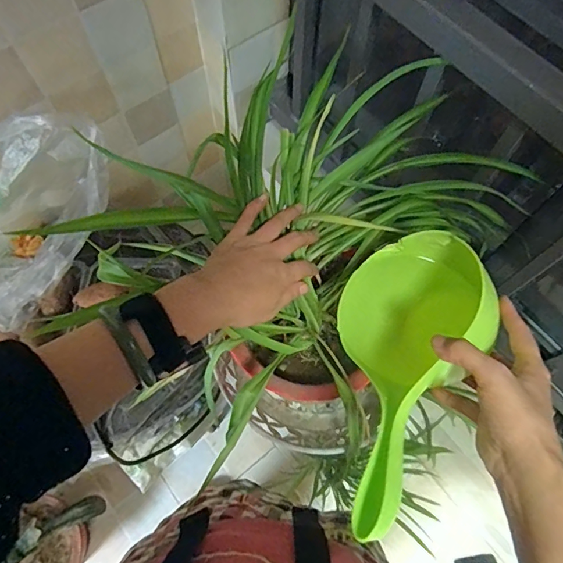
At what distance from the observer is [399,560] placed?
3.788ft

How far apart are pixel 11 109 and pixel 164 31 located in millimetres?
281

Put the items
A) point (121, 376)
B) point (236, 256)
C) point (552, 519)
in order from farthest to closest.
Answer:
point (236, 256), point (121, 376), point (552, 519)

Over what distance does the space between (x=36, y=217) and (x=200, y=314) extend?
26.65 inches

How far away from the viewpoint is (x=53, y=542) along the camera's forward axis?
113.4 centimetres

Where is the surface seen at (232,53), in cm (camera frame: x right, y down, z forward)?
(-8.5, -40.0, 77.8)

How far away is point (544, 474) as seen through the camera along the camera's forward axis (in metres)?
0.298

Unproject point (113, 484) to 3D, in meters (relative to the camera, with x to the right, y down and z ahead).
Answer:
(-0.477, 0.574, 1.318)

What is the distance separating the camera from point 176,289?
0.388m

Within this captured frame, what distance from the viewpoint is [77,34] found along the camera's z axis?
2.200 feet

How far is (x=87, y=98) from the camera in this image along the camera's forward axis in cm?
76.2

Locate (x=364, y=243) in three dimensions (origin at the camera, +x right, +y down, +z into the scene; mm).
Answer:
(102, -46, 544)

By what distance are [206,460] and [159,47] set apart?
1.111 metres

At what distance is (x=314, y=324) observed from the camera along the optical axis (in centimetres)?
51.5

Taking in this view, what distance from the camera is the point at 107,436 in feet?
2.548

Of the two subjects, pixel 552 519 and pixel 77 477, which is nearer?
pixel 552 519

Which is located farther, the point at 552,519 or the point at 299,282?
the point at 299,282

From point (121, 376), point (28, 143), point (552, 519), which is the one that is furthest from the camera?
point (28, 143)

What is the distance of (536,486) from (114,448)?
2.208 ft

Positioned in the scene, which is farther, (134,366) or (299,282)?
(299,282)

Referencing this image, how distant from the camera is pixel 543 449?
305mm

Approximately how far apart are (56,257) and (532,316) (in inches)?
31.49

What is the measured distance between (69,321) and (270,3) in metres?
0.633
